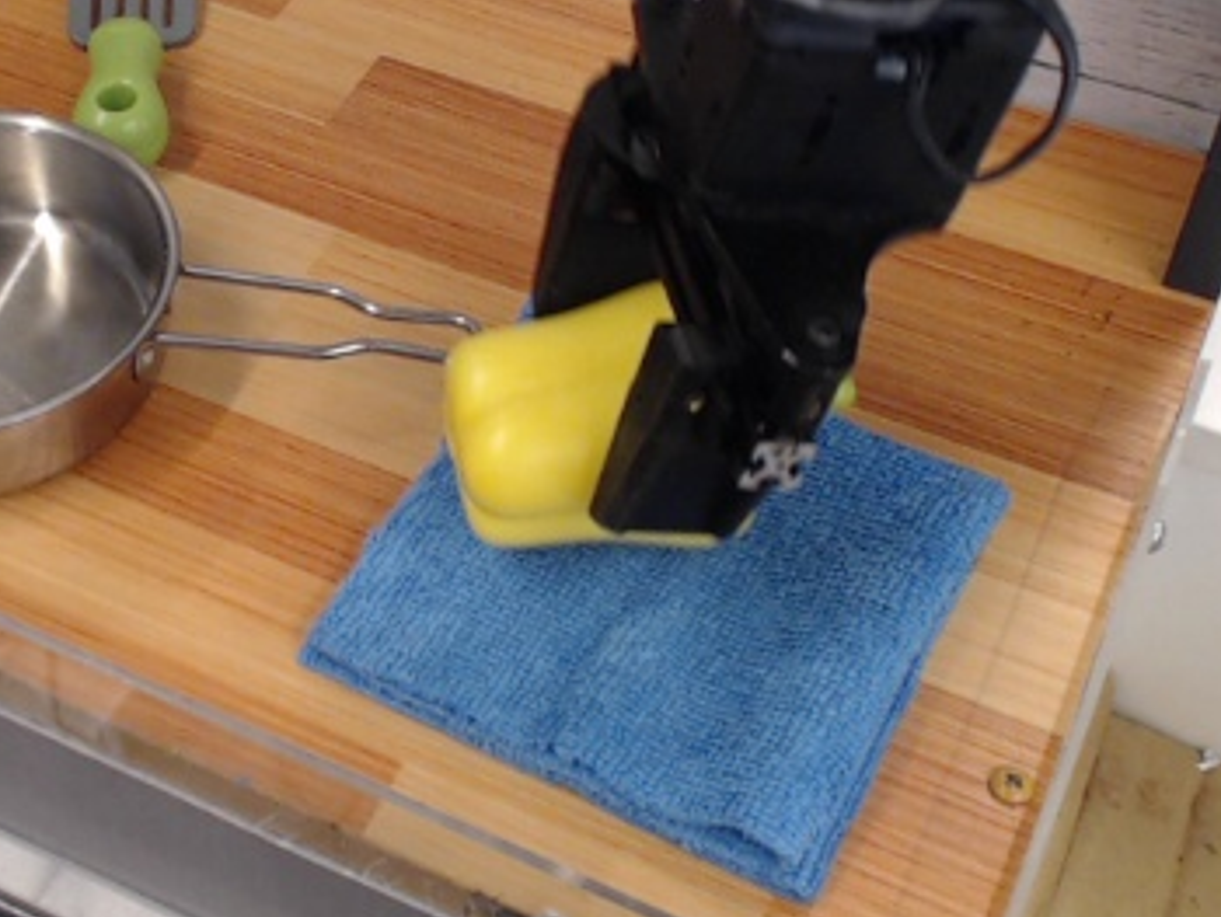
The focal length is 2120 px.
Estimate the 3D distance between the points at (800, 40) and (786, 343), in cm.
4.7
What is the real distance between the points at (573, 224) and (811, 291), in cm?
7.2
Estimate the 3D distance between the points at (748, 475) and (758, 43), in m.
0.07
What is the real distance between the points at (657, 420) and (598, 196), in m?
0.06
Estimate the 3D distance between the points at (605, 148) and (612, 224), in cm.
1.9
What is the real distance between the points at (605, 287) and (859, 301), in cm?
8.2
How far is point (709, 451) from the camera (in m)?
0.35
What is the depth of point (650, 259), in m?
0.41
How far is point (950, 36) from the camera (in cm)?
32.8
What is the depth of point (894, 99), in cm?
33.5
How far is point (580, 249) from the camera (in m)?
0.40
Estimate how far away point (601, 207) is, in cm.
39.5
